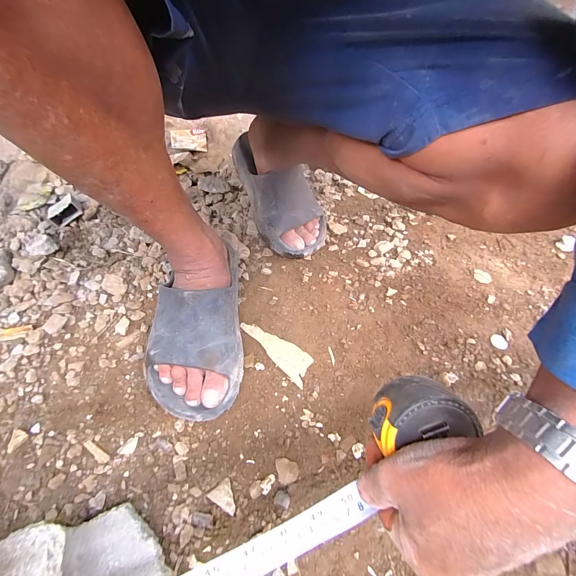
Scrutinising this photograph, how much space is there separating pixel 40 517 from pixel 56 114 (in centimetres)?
36.3

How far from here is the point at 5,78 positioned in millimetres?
148

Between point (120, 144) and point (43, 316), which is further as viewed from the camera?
point (43, 316)

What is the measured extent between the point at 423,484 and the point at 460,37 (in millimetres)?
290

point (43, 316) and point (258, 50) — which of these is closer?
point (258, 50)

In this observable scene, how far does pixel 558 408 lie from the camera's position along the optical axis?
142 mm

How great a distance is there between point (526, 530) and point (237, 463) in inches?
10.38

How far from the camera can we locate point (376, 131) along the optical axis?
10.07 inches

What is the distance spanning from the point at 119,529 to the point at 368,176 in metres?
0.395

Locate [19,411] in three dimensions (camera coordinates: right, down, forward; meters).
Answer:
(-0.317, 0.146, 0.352)

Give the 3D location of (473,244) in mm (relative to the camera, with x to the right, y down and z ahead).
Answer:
(339, -80, 570)

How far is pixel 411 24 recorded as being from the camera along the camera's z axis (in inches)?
9.24

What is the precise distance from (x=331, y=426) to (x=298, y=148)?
1.182 feet

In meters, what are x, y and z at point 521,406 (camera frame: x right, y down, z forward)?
(0.115, 0.058, 0.154)

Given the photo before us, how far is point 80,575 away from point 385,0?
53.6 cm

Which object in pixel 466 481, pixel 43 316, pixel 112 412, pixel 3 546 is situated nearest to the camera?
pixel 466 481

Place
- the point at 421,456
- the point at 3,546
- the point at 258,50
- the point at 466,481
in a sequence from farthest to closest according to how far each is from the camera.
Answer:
the point at 258,50 > the point at 3,546 > the point at 421,456 > the point at 466,481

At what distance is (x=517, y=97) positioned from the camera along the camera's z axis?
194mm

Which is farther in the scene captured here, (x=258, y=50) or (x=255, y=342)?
(x=255, y=342)

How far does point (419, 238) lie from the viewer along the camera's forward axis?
0.568 m

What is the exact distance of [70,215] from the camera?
543mm

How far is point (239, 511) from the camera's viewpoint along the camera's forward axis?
30.1cm

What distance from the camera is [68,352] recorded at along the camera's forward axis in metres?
0.395
